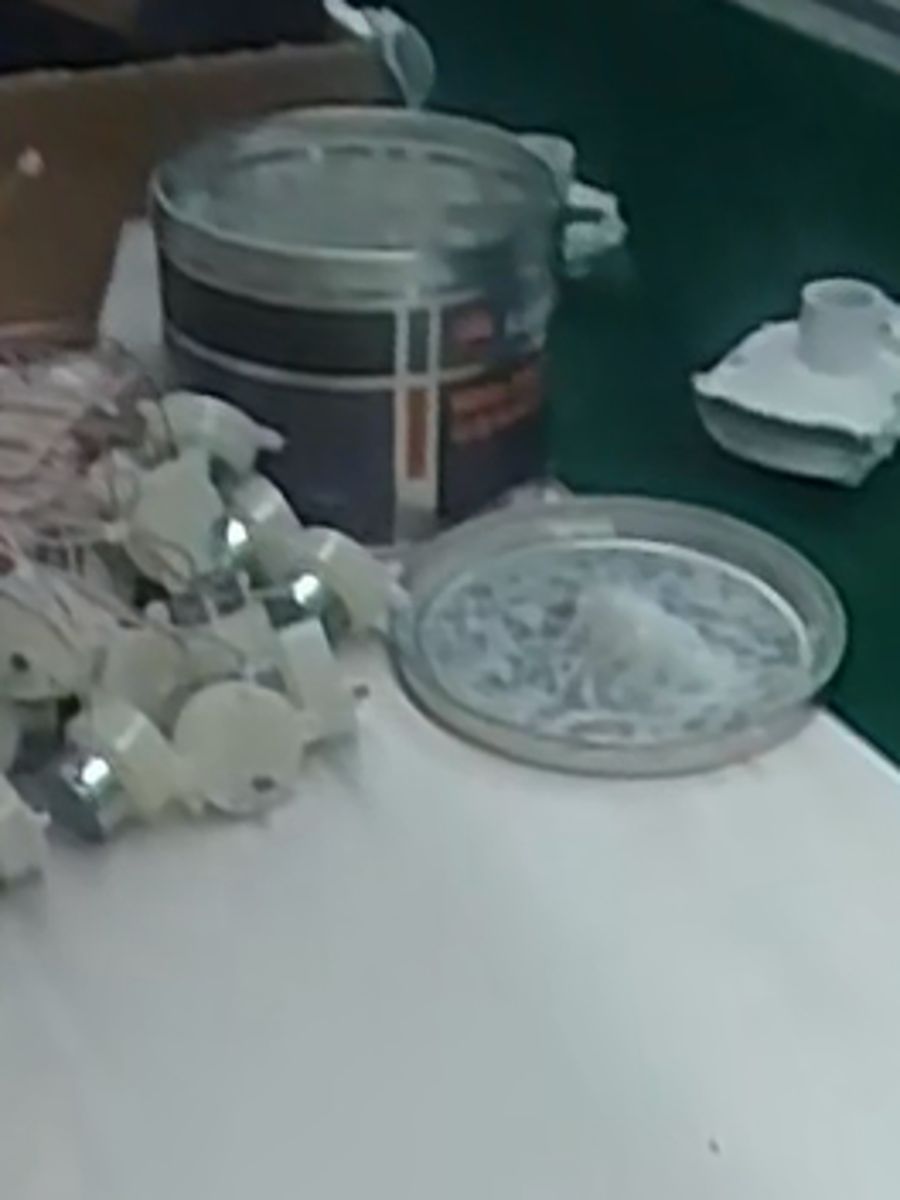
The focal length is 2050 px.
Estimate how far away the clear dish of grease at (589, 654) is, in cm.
60.7
